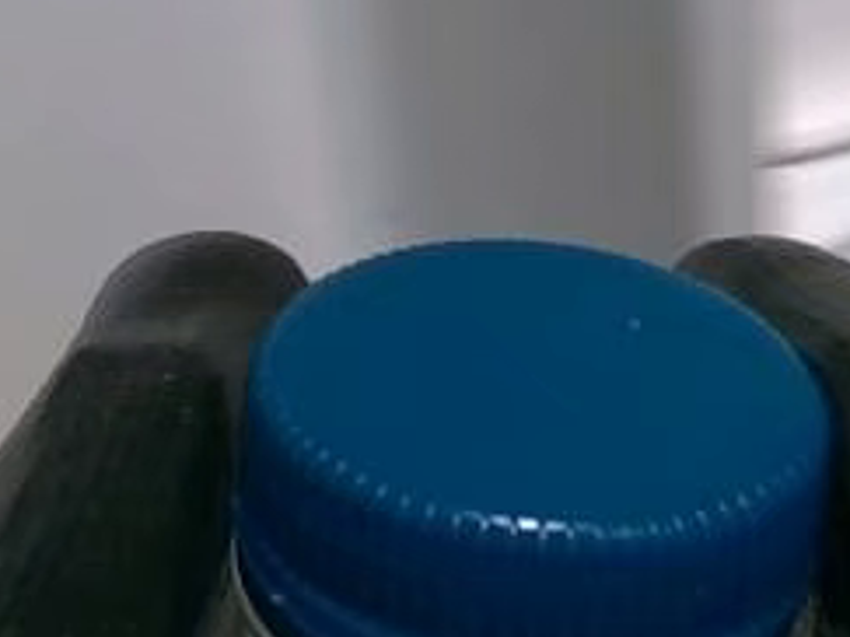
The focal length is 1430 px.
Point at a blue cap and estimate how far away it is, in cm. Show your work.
Position in the image: (536, 481)
Edges: (244, 465), (818, 527)
Span in the image = sqrt((818 - 244)**2 + (527 - 465)**2) = 577 px
Physical span ~ 2.7 cm
Distance from the camera = focal length * physical span / span in the image = 1430 * 2.7 / 577 = 6.7 cm
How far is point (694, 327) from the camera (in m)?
0.076
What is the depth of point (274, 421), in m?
0.068
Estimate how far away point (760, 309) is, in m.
0.081
